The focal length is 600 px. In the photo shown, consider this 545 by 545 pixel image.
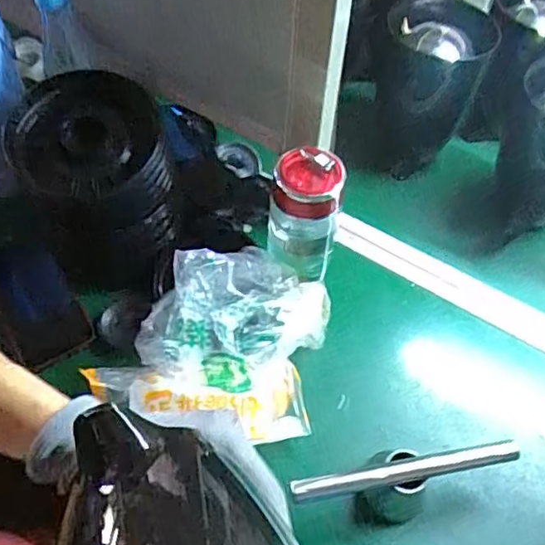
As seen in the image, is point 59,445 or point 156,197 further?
point 156,197

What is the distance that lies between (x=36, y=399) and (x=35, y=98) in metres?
0.367

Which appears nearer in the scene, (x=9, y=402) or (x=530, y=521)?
(x=9, y=402)

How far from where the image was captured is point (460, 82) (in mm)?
720

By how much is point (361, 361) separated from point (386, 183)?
0.289m

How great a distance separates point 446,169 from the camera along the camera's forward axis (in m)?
0.789

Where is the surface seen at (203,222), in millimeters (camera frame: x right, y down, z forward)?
(-76, -56, 675)

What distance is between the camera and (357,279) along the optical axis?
681 mm

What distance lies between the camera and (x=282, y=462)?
57.3 cm

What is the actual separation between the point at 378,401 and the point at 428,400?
0.053 meters

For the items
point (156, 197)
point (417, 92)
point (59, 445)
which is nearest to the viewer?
point (59, 445)

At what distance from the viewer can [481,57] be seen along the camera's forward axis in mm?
696

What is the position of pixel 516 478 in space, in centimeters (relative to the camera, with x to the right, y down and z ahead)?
(23.3, 19.6, 57.2)

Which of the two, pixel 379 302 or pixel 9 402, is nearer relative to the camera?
pixel 9 402

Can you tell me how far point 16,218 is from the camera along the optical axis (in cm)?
67.1

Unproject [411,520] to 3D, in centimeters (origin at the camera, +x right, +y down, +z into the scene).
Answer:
(12.5, 22.2, 54.3)

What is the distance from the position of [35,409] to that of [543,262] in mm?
622

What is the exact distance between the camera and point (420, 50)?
730 mm

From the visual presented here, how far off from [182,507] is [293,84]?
0.473m

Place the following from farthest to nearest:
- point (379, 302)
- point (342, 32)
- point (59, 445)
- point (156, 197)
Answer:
point (379, 302) > point (156, 197) > point (342, 32) > point (59, 445)

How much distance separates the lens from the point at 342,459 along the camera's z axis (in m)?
0.578

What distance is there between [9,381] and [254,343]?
24.2cm

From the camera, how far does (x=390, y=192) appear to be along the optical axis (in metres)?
0.822
